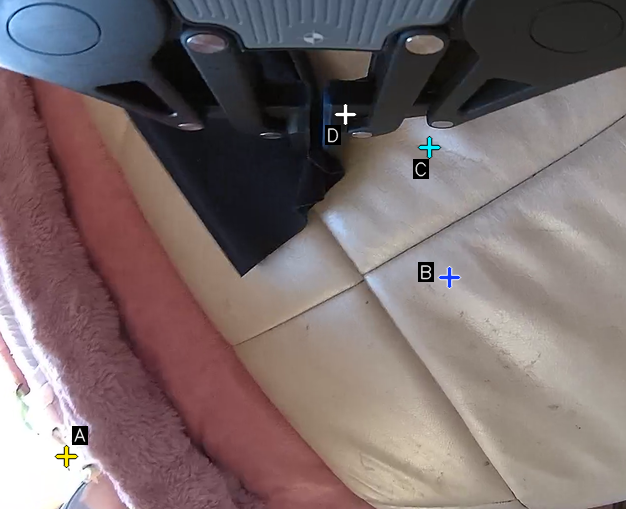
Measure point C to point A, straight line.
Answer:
Best guess: 229.0 cm.
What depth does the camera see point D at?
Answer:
That's 10.1 cm.
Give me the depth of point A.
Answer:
Close to 149.7 cm.
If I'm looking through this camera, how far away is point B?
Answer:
Approximately 18.6 cm.
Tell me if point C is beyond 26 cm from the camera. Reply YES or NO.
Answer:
NO
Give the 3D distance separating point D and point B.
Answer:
Close to 11.8 cm.
